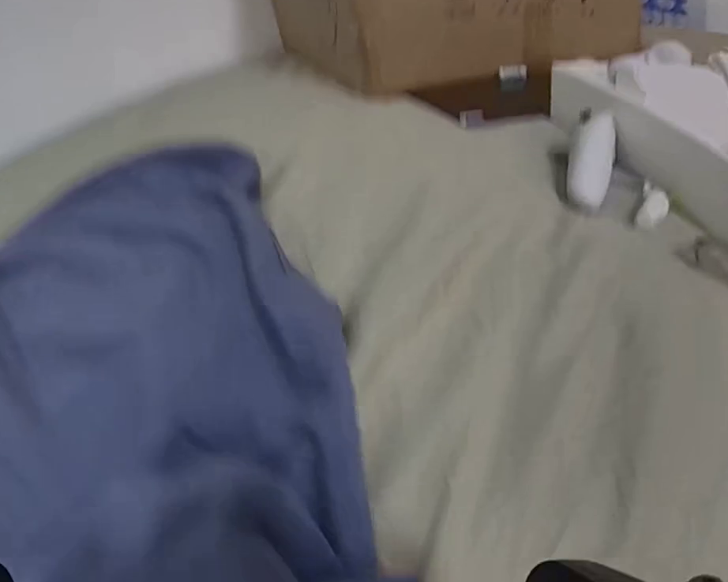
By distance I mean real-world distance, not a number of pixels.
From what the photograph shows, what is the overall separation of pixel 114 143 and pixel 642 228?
72.4 centimetres

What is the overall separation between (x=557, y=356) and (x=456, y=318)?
0.061 metres

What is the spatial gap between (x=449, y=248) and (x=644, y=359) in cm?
14.5

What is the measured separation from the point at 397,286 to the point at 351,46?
448 millimetres

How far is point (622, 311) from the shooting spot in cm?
25.0

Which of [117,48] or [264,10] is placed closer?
[117,48]

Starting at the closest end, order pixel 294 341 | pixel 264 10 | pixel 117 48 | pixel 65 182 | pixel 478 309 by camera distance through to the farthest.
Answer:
pixel 294 341 < pixel 478 309 < pixel 65 182 < pixel 117 48 < pixel 264 10

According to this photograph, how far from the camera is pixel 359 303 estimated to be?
0.274 m

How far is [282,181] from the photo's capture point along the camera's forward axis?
16.19 inches

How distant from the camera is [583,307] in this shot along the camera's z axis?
256 mm

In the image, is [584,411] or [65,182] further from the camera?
[65,182]

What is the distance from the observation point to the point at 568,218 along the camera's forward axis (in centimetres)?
32.8

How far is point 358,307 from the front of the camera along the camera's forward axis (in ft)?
0.893

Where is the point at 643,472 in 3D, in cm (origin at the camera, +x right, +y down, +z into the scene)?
(13.5, 7.6, 17.5)

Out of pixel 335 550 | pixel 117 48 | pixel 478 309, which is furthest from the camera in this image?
pixel 117 48

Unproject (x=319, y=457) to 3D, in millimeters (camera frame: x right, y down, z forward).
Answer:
(-19, 75, 194)

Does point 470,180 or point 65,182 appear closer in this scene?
point 470,180

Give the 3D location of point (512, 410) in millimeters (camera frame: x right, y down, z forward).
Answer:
(74, 55, 209)

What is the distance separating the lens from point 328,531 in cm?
17.3

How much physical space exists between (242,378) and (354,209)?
0.177 m

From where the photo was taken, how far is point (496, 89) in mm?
574

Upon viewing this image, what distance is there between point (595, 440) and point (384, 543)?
0.111 metres

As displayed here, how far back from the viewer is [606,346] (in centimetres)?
23.2
